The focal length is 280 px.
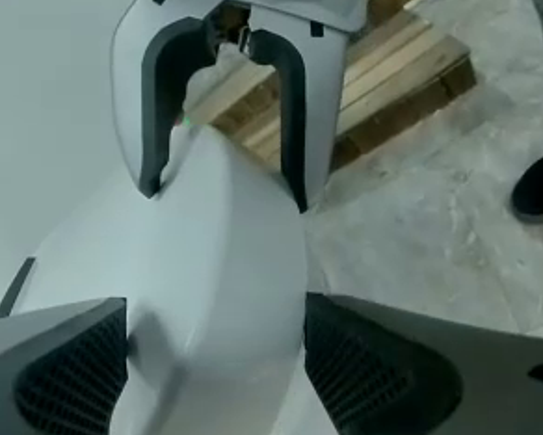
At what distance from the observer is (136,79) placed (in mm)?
114

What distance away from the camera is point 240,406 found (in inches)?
3.45

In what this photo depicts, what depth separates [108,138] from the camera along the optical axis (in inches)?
35.27

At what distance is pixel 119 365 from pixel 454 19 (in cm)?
113.8

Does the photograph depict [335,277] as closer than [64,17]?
Yes

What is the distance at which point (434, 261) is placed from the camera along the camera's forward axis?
55.1 cm

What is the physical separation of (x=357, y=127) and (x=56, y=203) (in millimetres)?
865

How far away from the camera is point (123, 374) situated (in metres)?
0.08

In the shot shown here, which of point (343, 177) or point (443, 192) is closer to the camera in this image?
point (443, 192)

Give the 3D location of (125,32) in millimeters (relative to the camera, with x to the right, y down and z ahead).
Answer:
(-69, -89, 105)

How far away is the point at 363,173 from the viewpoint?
2.453 feet

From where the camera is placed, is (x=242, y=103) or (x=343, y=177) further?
(x=242, y=103)

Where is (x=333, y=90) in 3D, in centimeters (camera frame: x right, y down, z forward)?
(3.1, -5.8, 12.2)

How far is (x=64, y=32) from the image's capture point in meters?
0.83

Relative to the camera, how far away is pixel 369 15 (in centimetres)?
76.1

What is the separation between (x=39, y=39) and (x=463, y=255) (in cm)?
148.8

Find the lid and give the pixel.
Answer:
(222,255)

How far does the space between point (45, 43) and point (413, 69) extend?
130.0 cm
